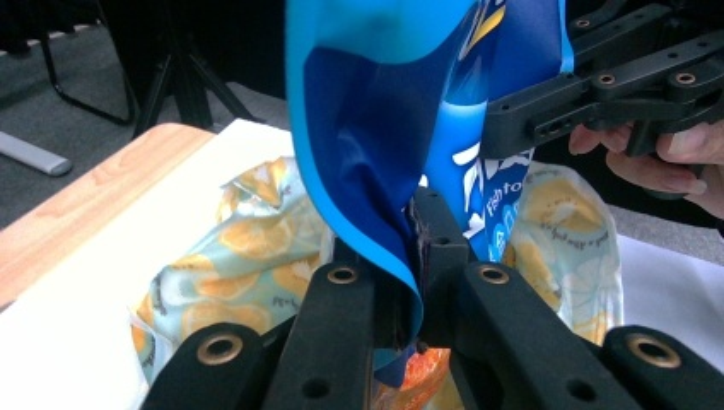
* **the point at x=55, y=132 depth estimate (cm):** 133
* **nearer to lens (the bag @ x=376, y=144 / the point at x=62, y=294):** bag @ x=376, y=144
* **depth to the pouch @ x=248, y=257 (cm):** 24
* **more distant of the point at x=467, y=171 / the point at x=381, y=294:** point at x=467, y=171
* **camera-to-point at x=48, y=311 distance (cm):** 24
